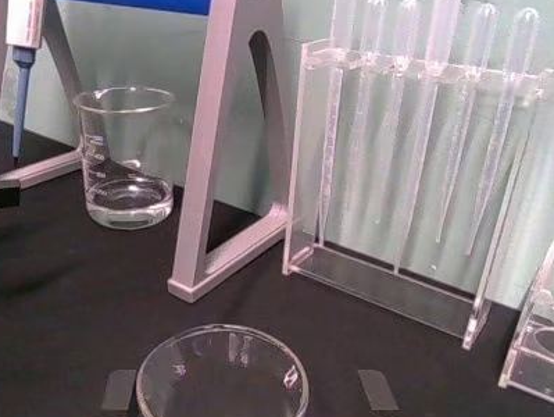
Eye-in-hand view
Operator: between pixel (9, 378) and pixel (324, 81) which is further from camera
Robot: Pixel (324, 81).
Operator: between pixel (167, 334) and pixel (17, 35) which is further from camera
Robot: Pixel (17, 35).
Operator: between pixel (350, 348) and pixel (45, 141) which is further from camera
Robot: Pixel (45, 141).
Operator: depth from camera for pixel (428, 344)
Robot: 39.4 cm.
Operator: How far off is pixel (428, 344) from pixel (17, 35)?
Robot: 41.6 cm.
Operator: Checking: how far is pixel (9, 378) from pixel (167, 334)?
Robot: 10.7 cm.
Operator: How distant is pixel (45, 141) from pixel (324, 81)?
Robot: 46.3 cm.
